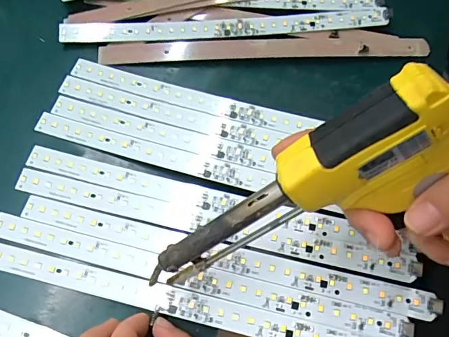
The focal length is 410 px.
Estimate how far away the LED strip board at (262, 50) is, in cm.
35.9
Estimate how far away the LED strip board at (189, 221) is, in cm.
28.8
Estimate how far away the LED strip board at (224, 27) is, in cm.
36.2
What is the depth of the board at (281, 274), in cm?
27.9
